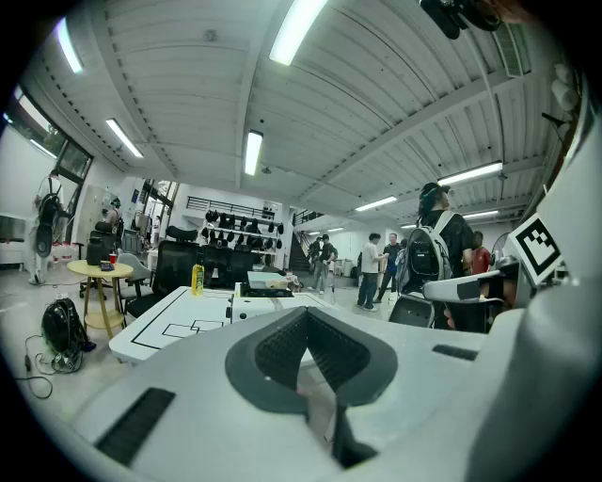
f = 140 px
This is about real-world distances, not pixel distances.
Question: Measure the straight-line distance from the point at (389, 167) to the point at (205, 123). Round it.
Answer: approx. 323 centimetres

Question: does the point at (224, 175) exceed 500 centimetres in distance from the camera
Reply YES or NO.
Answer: NO

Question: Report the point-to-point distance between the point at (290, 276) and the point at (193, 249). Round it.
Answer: approx. 140 centimetres

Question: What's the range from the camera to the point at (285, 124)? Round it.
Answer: approx. 172 centimetres

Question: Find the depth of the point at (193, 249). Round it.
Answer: approx. 125 centimetres

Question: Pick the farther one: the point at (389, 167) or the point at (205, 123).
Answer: the point at (389, 167)

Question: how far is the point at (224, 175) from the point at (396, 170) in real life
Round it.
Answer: approx. 392 centimetres

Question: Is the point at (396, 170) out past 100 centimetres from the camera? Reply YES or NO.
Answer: YES

